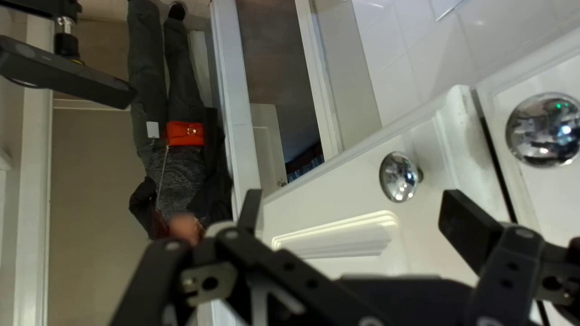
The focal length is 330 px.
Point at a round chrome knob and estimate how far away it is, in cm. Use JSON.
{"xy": [398, 176], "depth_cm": 20.5}
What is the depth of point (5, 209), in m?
1.573
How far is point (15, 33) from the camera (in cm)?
183.9
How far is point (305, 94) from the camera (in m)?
3.548
